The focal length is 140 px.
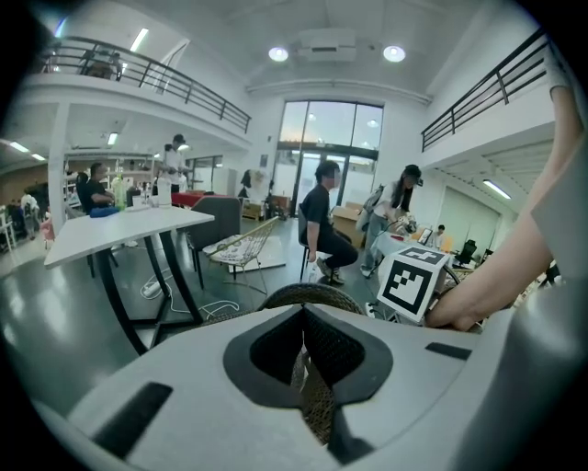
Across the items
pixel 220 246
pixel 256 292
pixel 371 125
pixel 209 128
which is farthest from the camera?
pixel 371 125

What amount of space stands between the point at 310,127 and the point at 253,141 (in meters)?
2.110

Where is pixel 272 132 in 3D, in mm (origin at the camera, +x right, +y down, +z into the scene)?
(-884, -3526, 4148)

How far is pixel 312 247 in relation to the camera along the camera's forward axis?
1.238 meters

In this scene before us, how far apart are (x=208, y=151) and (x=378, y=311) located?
7.368 meters

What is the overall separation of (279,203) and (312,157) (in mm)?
1885

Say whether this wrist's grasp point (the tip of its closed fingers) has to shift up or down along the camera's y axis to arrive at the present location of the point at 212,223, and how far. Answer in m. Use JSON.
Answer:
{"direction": "up", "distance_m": 0.137}

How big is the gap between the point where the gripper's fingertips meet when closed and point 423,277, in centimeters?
13.2

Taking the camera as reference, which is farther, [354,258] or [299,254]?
[299,254]

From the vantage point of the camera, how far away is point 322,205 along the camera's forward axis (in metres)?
1.191

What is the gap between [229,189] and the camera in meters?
4.789

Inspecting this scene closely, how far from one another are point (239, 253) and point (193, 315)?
19.98 inches

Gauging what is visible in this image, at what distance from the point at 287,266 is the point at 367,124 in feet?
15.833

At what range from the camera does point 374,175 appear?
3722mm

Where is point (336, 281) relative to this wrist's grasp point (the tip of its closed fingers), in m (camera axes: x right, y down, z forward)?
(0.423, 0.472, 1.368)

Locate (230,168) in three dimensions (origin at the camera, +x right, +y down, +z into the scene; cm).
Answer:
(-250.7, -244.5, 457.2)

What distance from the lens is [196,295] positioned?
962mm

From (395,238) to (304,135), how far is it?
449.5 cm

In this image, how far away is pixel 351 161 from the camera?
390.9 cm

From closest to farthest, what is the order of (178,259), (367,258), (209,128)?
(178,259) → (367,258) → (209,128)

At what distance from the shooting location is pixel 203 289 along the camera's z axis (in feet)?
3.442

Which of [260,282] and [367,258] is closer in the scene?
[260,282]

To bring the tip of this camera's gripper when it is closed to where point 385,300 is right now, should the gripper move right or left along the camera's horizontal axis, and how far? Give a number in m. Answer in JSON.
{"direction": "right", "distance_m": 0.105}

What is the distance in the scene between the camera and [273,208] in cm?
428.4

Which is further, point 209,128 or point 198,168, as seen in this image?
point 198,168

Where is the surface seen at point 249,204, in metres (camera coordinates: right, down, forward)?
(-1.347, -0.839, 3.701)

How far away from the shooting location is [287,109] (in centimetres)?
401.6
